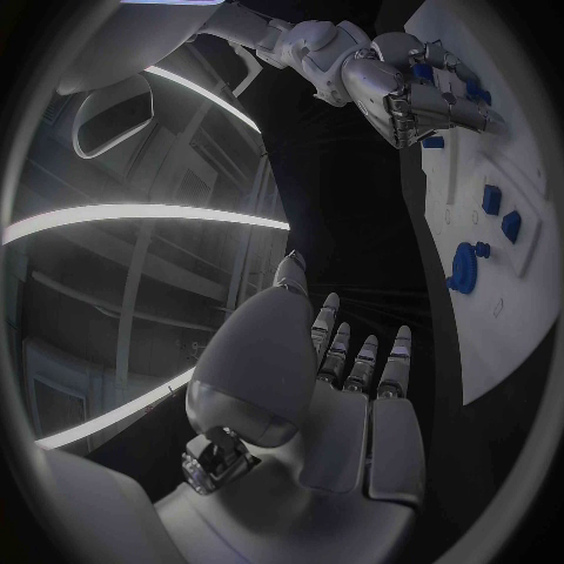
(1) Can you tell if the point at (195, 288) is more than 4.3 m away from the camera?
Solution: nope
(2) does the point at (182, 260) sit closer to the lens than the point at (155, 230) does
Solution: nope
(3) How far does the point at (280, 122) lie from the point of view of this shot? In metres, please.
Solution: about 1.24 m
(4) Distance of the point at (330, 168) from the lens? In metres, please.
Solution: about 1.19 m
